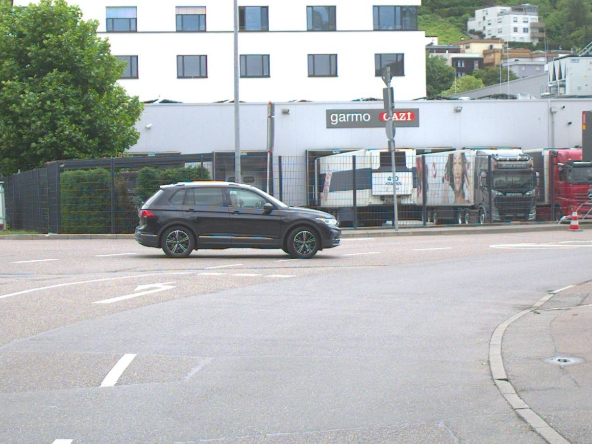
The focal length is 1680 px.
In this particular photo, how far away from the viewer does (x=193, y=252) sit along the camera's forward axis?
35.8m

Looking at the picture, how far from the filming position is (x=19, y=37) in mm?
61884

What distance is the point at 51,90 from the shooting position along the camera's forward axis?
61.6 metres

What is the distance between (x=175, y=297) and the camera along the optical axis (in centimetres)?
2483

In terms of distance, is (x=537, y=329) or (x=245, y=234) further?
(x=245, y=234)

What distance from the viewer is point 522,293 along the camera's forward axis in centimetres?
2746

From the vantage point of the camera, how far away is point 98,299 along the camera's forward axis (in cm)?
2438

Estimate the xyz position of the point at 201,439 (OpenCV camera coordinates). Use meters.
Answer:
(-0.60, 1.37, 10.63)

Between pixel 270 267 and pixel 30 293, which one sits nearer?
pixel 30 293

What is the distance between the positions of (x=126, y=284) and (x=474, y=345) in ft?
37.2

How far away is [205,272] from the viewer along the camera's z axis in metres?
31.8

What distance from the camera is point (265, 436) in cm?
1082

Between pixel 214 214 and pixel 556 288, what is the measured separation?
9.45 meters

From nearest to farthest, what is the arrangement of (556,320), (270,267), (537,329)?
(537,329) → (556,320) → (270,267)

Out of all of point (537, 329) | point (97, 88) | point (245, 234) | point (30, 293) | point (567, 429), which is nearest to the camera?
point (567, 429)

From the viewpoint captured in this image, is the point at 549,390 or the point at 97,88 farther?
the point at 97,88

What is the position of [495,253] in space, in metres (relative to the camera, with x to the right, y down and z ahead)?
(4.80, 0.75, 40.53)

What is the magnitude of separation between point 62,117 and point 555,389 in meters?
49.1

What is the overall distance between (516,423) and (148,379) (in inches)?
152

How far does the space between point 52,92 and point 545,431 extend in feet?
171

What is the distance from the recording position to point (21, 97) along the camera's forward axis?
2427 inches

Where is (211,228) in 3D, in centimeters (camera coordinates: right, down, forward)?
(-180, 13, 3590)

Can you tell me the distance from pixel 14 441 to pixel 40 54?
5298 centimetres
